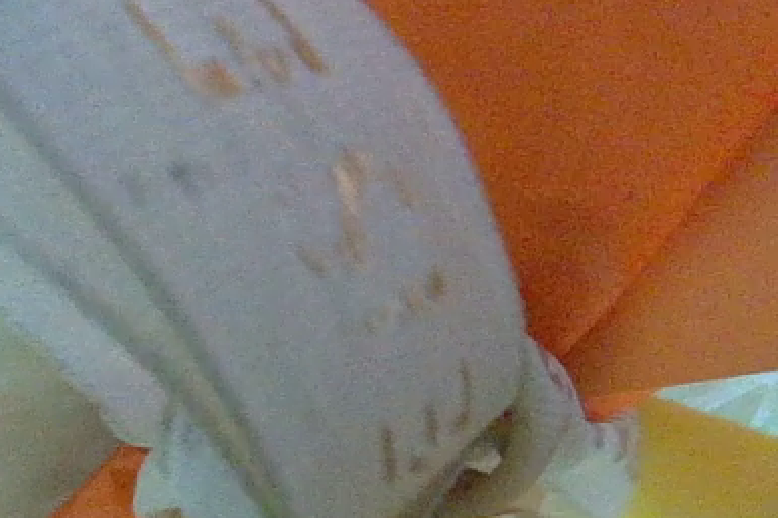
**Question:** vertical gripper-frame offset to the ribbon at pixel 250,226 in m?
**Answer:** up: 0.048 meters

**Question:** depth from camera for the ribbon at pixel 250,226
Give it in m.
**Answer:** 0.052 meters

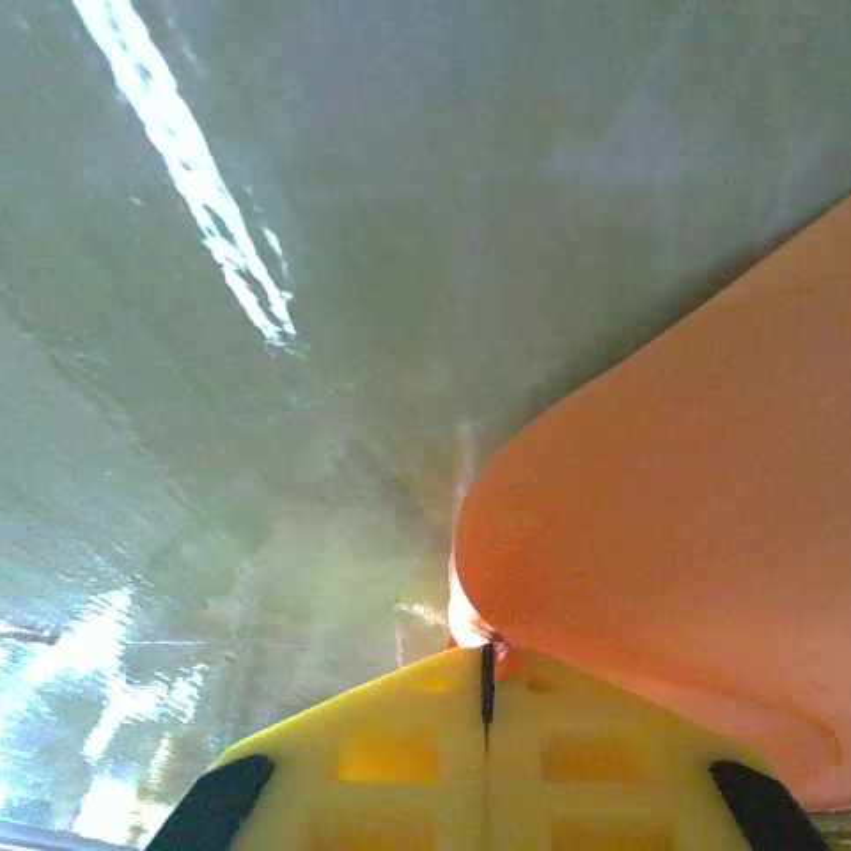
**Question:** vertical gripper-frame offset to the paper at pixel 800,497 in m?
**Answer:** up: 0.030 meters

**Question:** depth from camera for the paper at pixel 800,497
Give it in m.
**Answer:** 0.074 meters

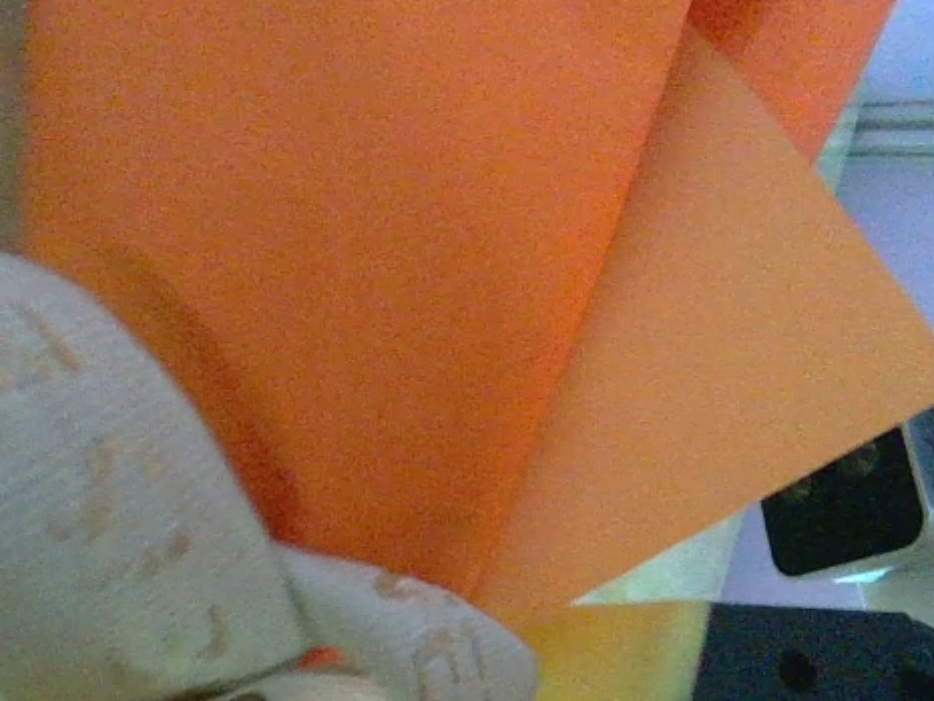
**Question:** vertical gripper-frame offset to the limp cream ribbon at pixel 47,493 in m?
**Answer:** up: 0.040 meters

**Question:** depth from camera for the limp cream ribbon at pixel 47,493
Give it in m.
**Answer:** 0.061 meters

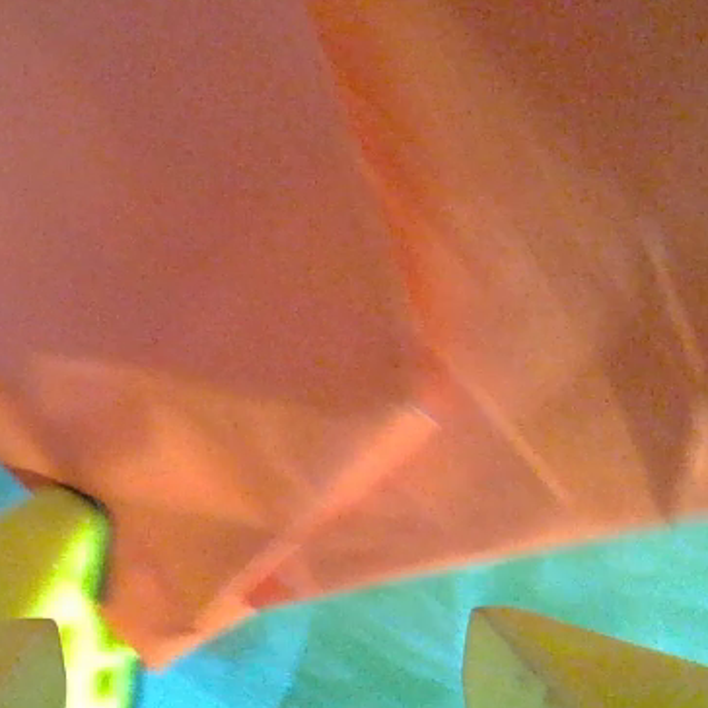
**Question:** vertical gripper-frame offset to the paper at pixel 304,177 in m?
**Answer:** up: 0.053 meters

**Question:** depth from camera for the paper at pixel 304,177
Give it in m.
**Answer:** 0.092 meters

